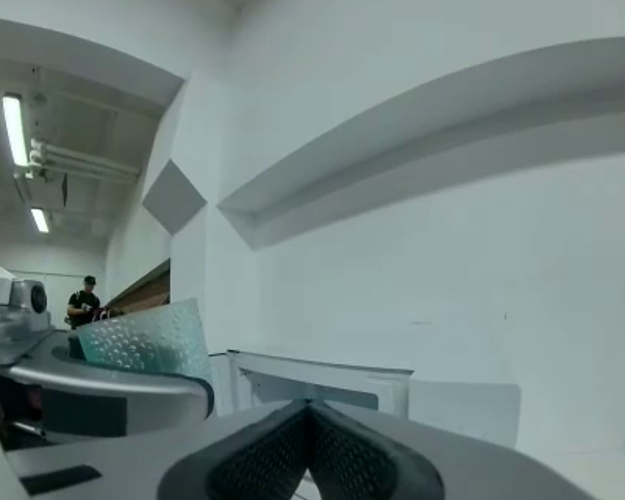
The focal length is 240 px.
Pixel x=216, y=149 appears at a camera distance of 84.3 cm.
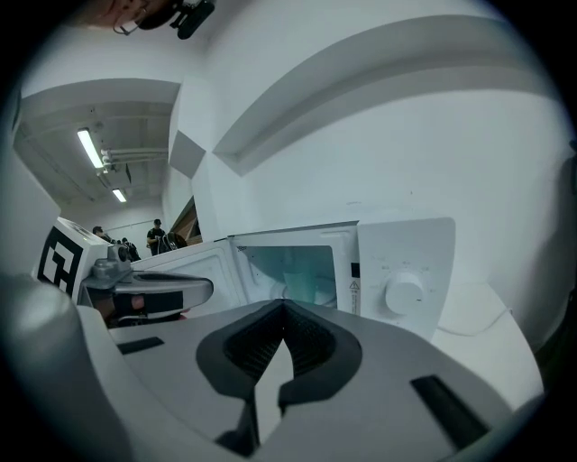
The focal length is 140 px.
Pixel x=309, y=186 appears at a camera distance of 48.5 cm.
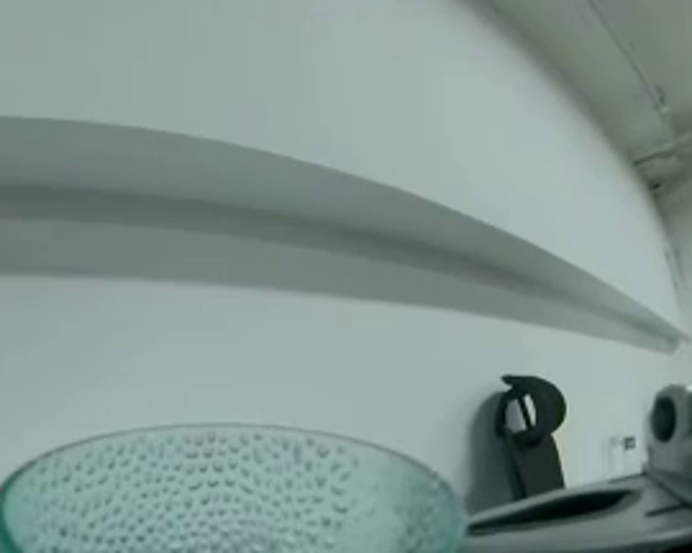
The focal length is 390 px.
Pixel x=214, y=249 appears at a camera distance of 61.4 cm.
